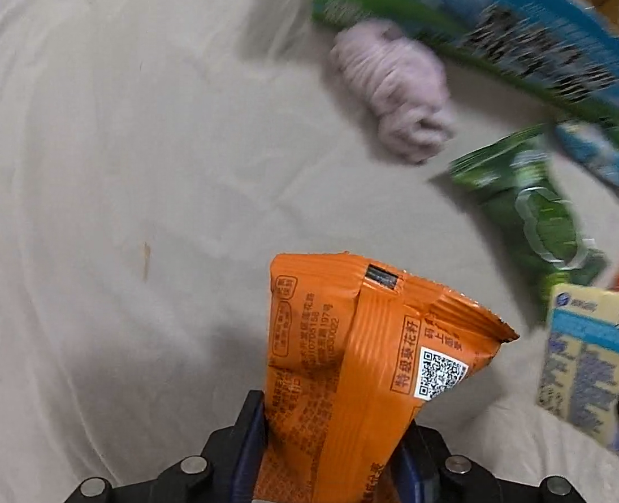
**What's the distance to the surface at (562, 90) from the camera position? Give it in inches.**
8.3

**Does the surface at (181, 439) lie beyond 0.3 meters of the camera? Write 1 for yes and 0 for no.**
0

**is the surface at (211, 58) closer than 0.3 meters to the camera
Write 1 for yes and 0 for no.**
1

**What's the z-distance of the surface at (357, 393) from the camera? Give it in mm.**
79

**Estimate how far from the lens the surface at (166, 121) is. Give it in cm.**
21.9

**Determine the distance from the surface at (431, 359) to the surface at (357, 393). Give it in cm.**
2.1

